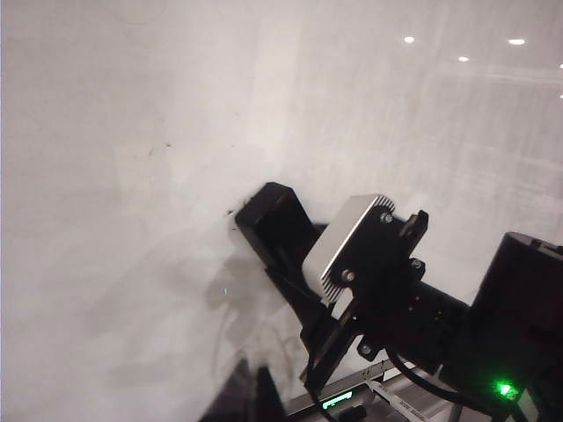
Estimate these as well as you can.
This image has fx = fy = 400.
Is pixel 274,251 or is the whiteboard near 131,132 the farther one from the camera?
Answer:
pixel 274,251
